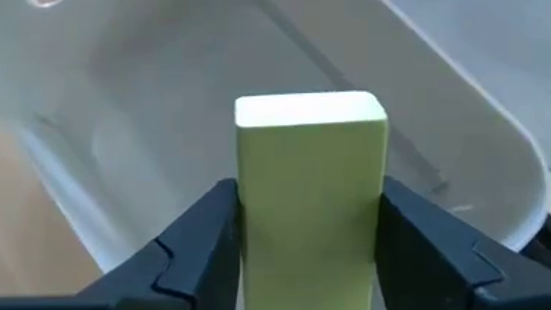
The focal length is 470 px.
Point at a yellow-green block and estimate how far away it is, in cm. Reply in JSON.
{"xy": [314, 133], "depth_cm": 8.9}
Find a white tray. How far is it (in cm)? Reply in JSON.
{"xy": [230, 13], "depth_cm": 25.8}
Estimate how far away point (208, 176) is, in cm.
23.3
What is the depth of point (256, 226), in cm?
9.6
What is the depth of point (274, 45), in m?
0.252
